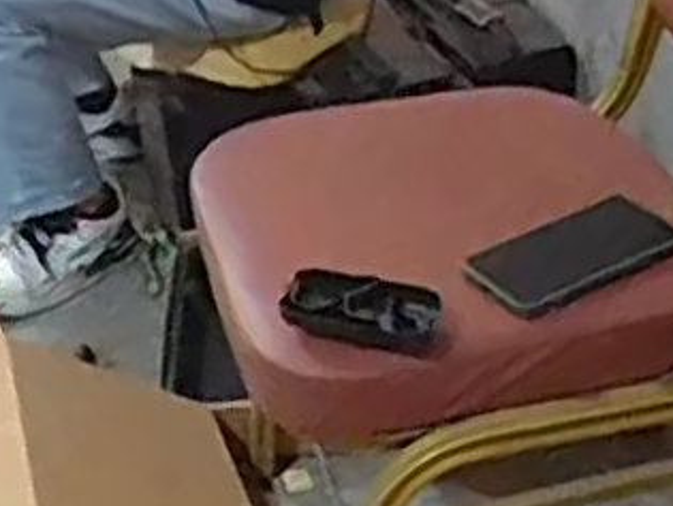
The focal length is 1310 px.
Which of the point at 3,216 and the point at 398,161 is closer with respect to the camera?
the point at 398,161

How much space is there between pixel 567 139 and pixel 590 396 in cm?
34.9

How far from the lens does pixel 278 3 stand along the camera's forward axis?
1672 mm

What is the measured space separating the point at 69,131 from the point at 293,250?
43.6 centimetres

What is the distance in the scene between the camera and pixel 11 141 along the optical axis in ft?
5.481

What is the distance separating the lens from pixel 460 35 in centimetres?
182.7

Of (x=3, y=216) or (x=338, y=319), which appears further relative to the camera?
(x=3, y=216)

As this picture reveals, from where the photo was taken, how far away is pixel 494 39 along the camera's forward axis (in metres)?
1.804

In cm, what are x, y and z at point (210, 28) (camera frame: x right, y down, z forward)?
(-15.8, -28.2, 166.4)

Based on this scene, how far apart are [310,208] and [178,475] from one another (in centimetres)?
31.1

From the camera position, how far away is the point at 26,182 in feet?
5.648

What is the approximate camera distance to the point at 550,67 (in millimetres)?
1771

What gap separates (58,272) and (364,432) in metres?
0.938

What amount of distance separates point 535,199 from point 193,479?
45.4 centimetres

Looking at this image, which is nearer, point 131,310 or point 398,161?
point 398,161

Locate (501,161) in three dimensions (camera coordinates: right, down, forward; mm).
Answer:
(161, -90, 1279)

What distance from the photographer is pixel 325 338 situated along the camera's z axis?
92.8 cm

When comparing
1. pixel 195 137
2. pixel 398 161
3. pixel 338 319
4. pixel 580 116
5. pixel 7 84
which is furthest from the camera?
pixel 195 137

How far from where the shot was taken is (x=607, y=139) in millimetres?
1179

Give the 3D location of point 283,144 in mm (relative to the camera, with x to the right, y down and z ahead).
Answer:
(-56, -113, 1372)

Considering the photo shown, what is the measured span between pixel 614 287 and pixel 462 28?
0.867 meters

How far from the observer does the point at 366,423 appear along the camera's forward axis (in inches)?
36.85

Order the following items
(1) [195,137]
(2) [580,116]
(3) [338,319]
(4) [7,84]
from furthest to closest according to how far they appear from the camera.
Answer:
(1) [195,137] → (4) [7,84] → (2) [580,116] → (3) [338,319]
